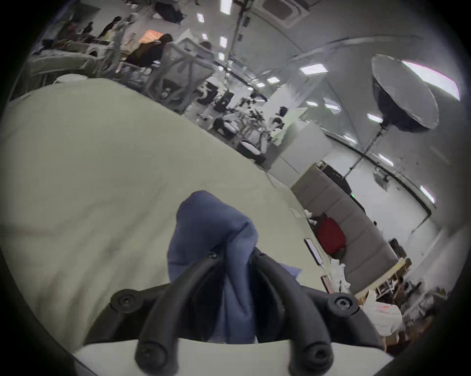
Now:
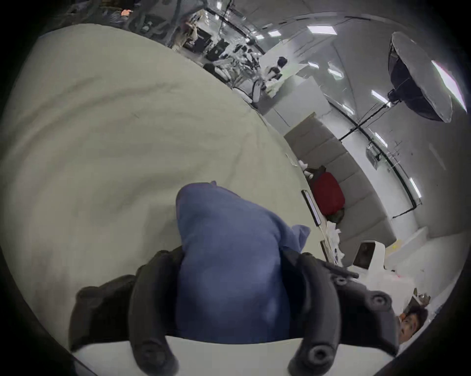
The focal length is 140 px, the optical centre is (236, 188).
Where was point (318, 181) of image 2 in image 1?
[320, 227]
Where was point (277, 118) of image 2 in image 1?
[286, 165]
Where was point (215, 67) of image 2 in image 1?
[225, 121]
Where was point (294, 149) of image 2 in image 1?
[299, 200]
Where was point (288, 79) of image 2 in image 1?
[290, 126]
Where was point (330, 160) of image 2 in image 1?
[330, 206]
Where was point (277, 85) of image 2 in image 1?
[281, 133]
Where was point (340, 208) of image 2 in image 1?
[342, 246]
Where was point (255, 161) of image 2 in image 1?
[264, 228]
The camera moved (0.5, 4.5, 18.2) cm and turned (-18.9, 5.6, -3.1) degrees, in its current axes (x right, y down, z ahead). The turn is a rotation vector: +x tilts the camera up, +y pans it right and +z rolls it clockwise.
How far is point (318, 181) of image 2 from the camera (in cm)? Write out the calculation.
Same point in image 1: (320, 227)
Lens distortion: too large to triangulate
Depth ~ 69.8 cm
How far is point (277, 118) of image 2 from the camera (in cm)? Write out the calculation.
Same point in image 1: (286, 165)
Lens distortion: too large to triangulate
Depth ~ 287.2 cm
